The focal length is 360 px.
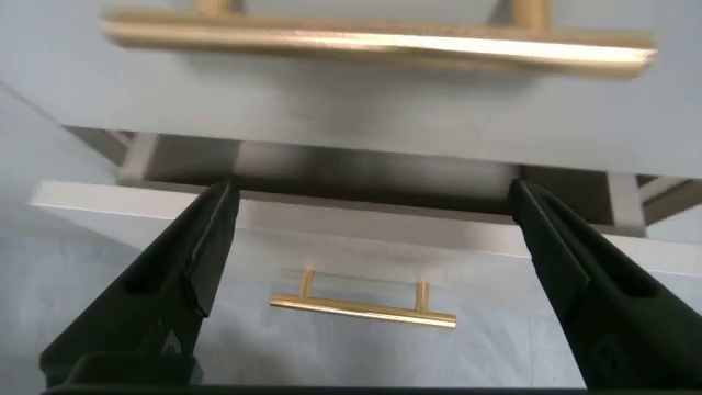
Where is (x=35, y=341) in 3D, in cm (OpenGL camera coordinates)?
(-61.7, -28.5, -69.8)

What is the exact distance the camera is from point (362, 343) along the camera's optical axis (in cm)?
63.9

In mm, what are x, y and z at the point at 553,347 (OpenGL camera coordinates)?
(354, -262, -617)

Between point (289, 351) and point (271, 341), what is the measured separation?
3.7 centimetres

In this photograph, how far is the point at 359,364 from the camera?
632mm

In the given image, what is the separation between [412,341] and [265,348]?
0.871 ft

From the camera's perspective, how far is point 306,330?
651 mm

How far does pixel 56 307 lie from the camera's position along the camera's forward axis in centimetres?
70.5

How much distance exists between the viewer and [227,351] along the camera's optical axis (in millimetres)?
657

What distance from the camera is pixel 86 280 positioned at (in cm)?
70.3

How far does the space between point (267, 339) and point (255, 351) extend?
0.03 m

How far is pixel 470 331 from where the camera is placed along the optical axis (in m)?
0.63

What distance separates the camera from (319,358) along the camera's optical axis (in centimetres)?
63.8

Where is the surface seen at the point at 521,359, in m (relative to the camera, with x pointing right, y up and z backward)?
(0.297, -0.281, -0.614)

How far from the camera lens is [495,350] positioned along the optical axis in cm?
62.1
